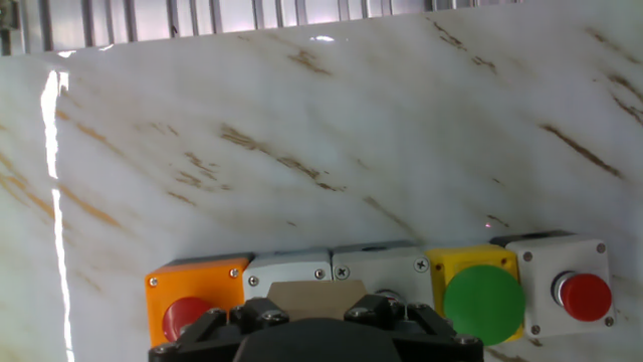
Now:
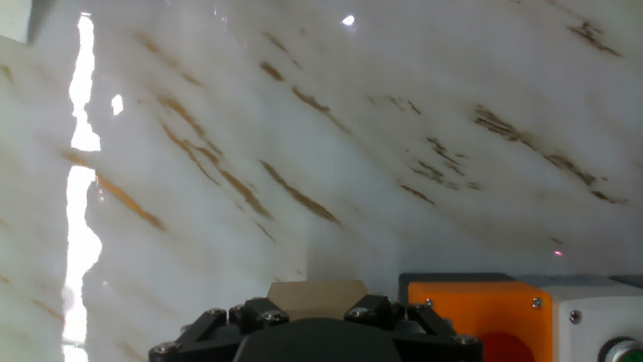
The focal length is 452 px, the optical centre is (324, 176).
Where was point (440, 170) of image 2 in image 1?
[198, 177]
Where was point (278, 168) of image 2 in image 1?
[70, 187]
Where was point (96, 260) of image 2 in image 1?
out of view
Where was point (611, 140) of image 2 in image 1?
[329, 142]
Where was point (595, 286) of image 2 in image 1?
[295, 257]
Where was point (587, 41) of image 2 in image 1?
[305, 66]
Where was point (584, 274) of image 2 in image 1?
[315, 248]
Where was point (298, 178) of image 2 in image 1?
[86, 194]
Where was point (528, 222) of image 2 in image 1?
[269, 212]
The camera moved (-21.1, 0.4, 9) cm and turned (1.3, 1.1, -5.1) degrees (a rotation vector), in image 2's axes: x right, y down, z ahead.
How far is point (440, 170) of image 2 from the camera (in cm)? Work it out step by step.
Same point in image 1: (198, 177)
Lens distortion: small
Corrected for the turn = (198, 177) rotated by (-1.3, -1.1, 5.1) degrees = (189, 176)
Parallax in x = 189 - 440 = -251 px
Pixels from centre = 189 - 324 = -135 px
Depth = (focal length * move right - pixels from centre * move ahead) / parallax = (452 * (-21.1) - (-135) * 9) / (-251) = (-9537.2 - (-1215)) / (-251) = -8322.2 / (-251) = 33.2 cm
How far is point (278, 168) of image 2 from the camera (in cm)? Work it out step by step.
Same point in image 1: (70, 187)
Lens distortion: small
Corrected for the turn = (70, 187) rotated by (-1.3, -1.1, 5.1) degrees = (58, 174)
Parallax in x = 58 - 278 = -220 px
Pixels from centre = 58 - 324 = -266 px
Depth = (focal length * move right - pixels from centre * move ahead) / parallax = (452 * (-21.1) - (-266) * 9) / (-220) = (-9537.2 - (-2394)) / (-220) = -7143.2 / (-220) = 32.5 cm
